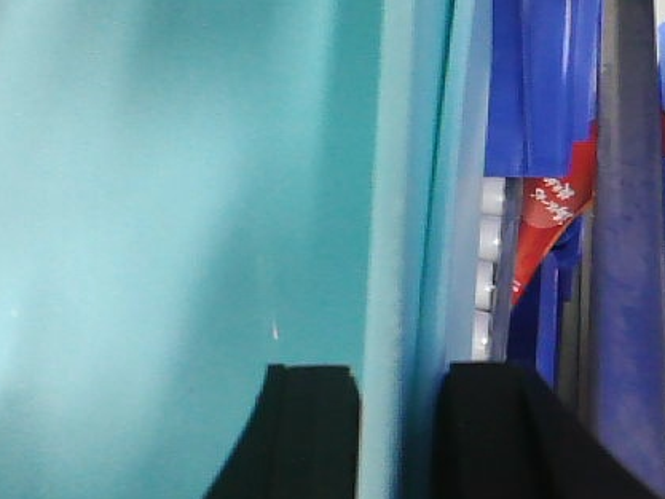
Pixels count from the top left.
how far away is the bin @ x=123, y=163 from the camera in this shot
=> 0.222 metres
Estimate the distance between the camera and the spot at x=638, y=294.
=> 0.394 metres
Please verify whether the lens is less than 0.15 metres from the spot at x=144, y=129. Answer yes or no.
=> no
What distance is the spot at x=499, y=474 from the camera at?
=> 0.093 metres
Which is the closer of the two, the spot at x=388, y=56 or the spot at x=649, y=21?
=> the spot at x=388, y=56
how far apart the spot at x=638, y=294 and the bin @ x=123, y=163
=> 0.279 metres
